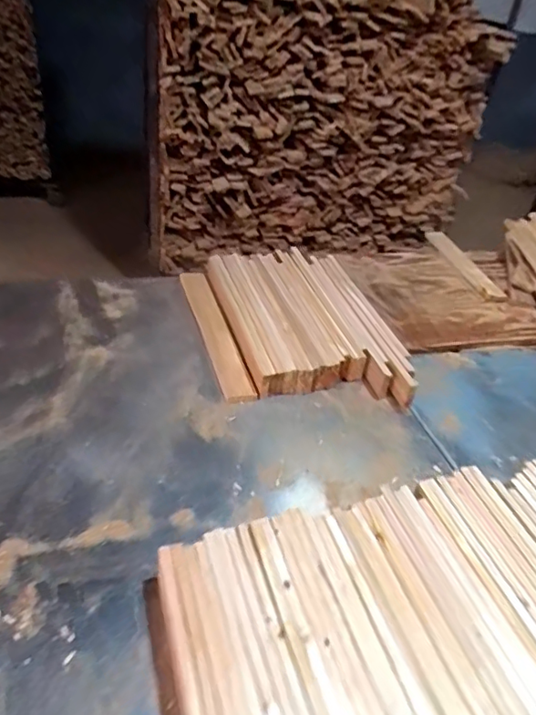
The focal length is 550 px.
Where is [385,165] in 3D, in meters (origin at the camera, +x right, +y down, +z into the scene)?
(0.535, -0.876, 2.523)

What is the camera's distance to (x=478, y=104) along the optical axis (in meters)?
2.472

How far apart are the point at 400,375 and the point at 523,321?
52.6 centimetres

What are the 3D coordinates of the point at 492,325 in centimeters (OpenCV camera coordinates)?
(57.0, -8.2, 140.2)

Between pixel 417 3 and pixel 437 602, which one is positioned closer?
pixel 437 602

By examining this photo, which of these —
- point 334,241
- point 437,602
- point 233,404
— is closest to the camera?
point 437,602

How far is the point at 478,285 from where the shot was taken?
154.9cm

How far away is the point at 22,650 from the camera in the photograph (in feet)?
2.108

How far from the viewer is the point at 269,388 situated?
1.052m

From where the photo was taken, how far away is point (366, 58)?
7.450ft

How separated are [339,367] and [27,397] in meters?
0.579

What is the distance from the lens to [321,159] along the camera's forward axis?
2431 mm

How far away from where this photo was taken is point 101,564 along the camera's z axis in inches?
29.26

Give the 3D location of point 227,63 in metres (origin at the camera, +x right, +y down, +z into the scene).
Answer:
(-0.157, -1.141, 2.146)

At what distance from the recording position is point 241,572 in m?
0.677

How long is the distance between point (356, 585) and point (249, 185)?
198.5 cm

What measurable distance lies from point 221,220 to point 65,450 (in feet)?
5.771

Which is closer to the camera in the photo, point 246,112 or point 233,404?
point 233,404

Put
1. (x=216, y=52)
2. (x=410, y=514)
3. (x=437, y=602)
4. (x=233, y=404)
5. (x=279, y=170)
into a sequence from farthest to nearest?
(x=279, y=170) > (x=216, y=52) > (x=233, y=404) > (x=410, y=514) > (x=437, y=602)

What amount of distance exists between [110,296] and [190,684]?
896mm

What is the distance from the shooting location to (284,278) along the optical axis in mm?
1344

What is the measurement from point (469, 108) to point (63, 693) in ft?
8.641

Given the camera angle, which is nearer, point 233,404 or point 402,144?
point 233,404
